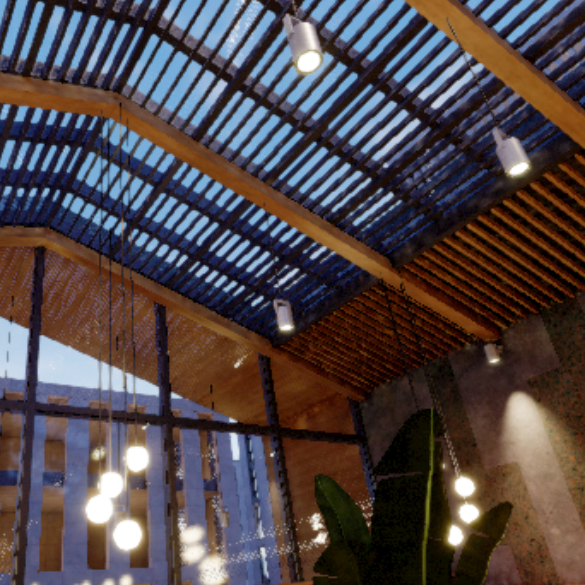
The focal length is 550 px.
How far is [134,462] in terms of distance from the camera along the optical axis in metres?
4.07

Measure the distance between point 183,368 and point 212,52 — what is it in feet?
21.4

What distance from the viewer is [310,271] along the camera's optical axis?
27.0 feet

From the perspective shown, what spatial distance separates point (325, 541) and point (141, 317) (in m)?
5.43

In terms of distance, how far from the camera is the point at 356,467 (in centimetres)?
1019

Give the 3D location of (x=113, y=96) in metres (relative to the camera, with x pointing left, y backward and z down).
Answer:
(2.01, -5.91, -2.18)

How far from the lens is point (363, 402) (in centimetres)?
1039

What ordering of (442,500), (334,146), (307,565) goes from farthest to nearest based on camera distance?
(307,565)
(334,146)
(442,500)

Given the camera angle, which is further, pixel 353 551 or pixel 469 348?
pixel 469 348

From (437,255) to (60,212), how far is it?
18.3 ft

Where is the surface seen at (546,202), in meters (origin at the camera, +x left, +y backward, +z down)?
(-2.86, -7.11, -1.03)

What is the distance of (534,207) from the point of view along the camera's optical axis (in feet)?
23.5

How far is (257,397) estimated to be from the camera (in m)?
11.3

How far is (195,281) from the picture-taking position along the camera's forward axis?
28.1ft

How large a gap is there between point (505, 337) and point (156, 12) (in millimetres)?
6444

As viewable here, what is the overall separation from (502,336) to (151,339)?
576 cm

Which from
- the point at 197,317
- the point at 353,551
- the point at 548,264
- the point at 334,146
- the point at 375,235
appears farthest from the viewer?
the point at 197,317

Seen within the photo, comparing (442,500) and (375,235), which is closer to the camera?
(442,500)

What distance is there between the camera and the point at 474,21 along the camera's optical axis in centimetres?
527

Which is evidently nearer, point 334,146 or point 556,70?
point 556,70

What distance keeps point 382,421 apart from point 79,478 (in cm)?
1773

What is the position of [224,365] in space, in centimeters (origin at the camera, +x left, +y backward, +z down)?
(135, -1042, 141)

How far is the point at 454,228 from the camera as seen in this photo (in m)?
7.18
